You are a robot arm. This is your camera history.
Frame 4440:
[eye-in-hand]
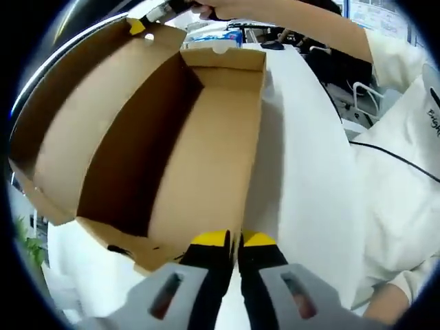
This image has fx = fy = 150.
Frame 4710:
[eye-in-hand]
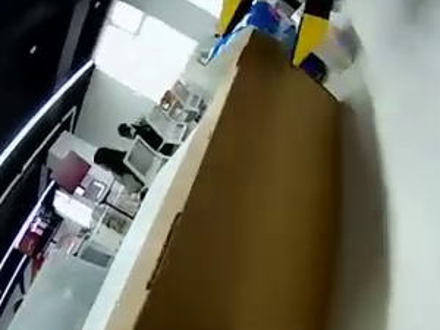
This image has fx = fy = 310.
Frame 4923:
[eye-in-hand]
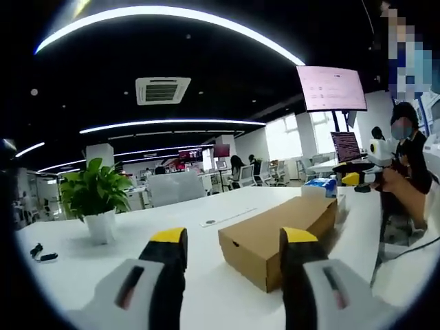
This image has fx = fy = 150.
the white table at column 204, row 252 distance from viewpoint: 14.1 in
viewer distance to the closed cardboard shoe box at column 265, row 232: 10.0 in
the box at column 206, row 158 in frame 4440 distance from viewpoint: 8.0 in
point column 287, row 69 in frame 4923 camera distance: 93.3 in
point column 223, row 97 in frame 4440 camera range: 9.7 in
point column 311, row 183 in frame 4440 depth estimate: 6.8 in
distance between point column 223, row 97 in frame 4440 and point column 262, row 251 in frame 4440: 9.8 in
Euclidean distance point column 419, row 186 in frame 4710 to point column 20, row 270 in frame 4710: 206.0 in
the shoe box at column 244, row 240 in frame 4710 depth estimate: 6.2 in
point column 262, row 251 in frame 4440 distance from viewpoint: 2.9 in
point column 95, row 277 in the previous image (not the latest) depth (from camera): 41.1 in
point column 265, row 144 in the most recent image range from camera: 222.2 in
